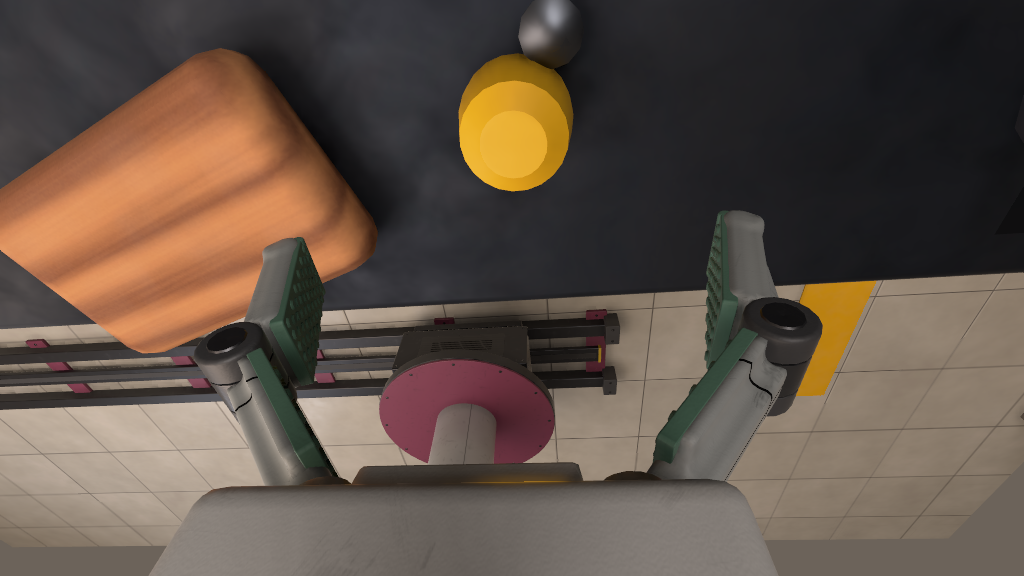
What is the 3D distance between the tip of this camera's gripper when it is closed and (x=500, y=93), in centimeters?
11.1

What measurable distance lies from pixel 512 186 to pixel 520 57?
0.240 ft

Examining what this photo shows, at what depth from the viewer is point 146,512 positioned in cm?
209.4

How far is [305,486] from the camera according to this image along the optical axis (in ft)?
0.21

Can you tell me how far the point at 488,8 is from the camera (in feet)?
0.82

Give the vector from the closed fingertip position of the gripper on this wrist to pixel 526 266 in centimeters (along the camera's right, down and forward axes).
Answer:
(1.3, -0.5, 19.4)

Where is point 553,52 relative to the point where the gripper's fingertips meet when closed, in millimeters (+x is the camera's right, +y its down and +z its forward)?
(25, -117, 87)

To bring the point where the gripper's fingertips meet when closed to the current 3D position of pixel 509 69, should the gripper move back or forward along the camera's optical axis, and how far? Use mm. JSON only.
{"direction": "forward", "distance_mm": 82}

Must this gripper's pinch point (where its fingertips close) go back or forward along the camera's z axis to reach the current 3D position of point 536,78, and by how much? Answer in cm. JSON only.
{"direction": "forward", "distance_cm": 7.7}

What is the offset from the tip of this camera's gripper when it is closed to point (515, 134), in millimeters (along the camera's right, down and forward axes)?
(4, -68, 75)

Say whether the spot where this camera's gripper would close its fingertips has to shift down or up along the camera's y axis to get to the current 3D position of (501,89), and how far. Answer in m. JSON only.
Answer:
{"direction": "up", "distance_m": 0.089}

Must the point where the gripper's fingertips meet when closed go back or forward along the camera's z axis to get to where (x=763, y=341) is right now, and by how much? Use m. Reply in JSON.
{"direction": "back", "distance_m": 0.062}

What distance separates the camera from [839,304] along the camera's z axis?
124.3 centimetres

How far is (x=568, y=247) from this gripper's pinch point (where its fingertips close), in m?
0.19

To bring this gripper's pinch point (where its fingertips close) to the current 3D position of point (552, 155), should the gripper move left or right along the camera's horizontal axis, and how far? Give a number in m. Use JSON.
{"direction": "right", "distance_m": 0.024}

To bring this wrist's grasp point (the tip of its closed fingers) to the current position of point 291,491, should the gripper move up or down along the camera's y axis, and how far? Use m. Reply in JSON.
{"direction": "down", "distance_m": 0.041}

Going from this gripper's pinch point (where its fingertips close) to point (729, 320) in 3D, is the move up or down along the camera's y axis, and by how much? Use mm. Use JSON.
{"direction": "down", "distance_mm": 20}

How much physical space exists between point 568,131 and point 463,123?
5.6 centimetres

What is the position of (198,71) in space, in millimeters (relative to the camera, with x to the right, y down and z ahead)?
(-165, -114, 235)

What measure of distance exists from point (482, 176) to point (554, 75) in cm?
7.1
